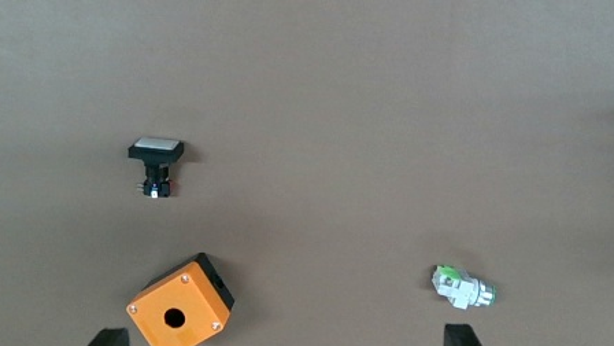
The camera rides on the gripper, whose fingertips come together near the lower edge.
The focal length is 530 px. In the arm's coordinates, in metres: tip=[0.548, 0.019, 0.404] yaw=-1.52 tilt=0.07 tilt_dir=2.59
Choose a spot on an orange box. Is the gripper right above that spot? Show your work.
Orange box: pixel (187, 304)
Spot straight below the gripper: (329, 140)
Gap right in the image ≈ -0.144 m
Gap up in the image ≈ -0.156 m
Image right, in the arm's axes = (cos(yaw), sin(yaw)) = (cos(-1.52), sin(-1.52)) = (0.051, -0.999)
Image up, in the arm's axes = (-sin(yaw), cos(yaw)) = (0.999, 0.051)
Move = gap right · image right + gap up · image up = -0.144 · (0.051, -0.999) + (-0.156) · (0.999, 0.051) = (-0.163, 0.136) m
Target = tip + move = (0.548, 0.019) + (-0.163, 0.136) = (0.385, 0.155) m
Length of the move = √((-0.163)² + 0.136²) = 0.212 m
Lined up (within 0.02 m)? 0.212 ≥ 0.02, so no
